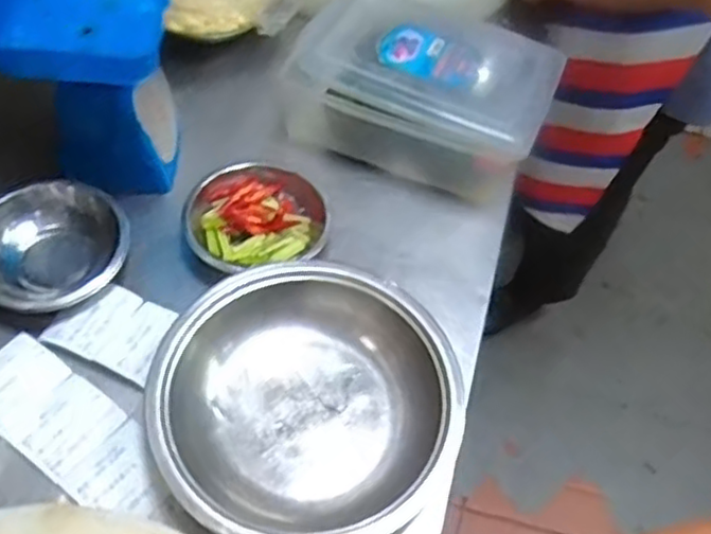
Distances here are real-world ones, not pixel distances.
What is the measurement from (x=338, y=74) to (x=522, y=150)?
0.21m

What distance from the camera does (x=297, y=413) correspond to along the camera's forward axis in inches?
26.43

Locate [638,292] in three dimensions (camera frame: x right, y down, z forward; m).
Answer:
(0.656, 0.060, 1.690)

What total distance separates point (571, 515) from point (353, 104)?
963 mm

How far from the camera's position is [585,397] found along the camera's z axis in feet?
5.01

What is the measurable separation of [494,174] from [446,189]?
0.06 metres

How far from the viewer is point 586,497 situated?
138.4cm

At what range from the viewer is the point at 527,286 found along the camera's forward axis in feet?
5.00

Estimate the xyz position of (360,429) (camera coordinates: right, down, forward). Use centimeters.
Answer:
(0.5, 14.9, 67.4)

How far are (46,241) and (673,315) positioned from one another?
1.40 metres

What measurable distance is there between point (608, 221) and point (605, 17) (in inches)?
18.56

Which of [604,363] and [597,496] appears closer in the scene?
[597,496]

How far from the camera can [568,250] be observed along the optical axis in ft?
4.64

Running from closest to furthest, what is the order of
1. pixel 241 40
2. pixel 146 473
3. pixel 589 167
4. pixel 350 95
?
1. pixel 146 473
2. pixel 350 95
3. pixel 241 40
4. pixel 589 167

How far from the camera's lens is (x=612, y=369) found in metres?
1.58

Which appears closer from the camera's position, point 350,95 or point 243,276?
point 243,276

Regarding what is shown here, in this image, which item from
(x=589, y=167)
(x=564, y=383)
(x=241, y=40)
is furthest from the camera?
(x=564, y=383)

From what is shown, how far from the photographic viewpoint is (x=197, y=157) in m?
0.98

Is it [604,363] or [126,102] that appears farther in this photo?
[604,363]

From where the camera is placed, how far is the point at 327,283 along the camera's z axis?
680mm

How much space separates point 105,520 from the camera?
1.681ft

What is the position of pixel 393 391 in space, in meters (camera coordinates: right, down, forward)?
(0.035, 0.114, 0.669)

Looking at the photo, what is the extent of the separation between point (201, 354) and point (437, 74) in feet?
1.28
